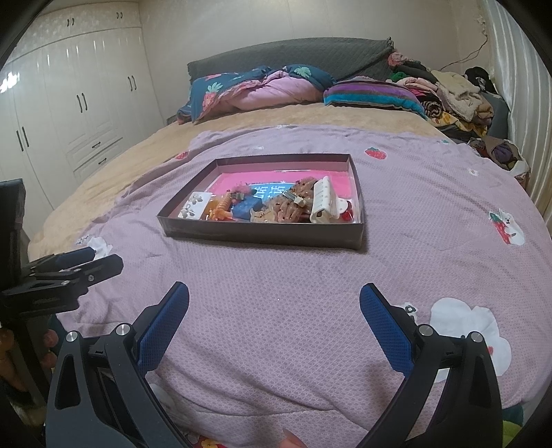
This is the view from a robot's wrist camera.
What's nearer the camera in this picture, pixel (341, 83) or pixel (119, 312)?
pixel (119, 312)
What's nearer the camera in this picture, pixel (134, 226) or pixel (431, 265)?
pixel (431, 265)
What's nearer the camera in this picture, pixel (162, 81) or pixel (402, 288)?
pixel (402, 288)
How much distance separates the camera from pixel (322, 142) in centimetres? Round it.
55 cm
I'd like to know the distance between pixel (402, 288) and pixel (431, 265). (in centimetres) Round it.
6 cm
